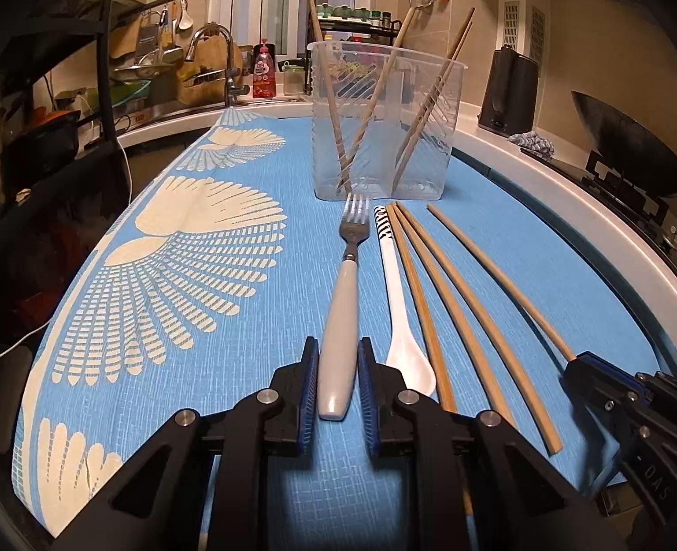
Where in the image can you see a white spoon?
[398,308]

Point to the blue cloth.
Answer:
(537,255)

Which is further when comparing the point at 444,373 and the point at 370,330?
the point at 370,330

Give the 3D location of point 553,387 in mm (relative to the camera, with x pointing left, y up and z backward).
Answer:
(-122, -64, -108)

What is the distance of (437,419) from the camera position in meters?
0.07

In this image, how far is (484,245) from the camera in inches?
8.34

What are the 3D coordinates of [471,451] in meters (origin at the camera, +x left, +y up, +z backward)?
(-0.040, -0.052, -0.061)

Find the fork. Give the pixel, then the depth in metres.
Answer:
(344, 299), 0.147 metres

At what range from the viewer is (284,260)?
184 mm

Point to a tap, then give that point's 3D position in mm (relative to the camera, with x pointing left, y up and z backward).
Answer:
[230,69], at (427, 813, -779)

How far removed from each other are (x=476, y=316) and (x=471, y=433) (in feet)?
0.31

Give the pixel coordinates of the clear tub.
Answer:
[385,122]

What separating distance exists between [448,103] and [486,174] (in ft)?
0.71

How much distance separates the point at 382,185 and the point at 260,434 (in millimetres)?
247

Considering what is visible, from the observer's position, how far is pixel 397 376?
3.65 inches

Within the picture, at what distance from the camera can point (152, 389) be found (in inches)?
4.00

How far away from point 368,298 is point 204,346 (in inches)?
3.81

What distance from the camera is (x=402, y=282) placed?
0.17 meters

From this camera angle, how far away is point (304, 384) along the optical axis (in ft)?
0.29

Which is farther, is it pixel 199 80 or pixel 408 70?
pixel 199 80

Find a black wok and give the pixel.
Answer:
(621, 144)

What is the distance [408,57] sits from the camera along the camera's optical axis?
0.576 feet

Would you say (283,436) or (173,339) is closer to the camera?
(283,436)
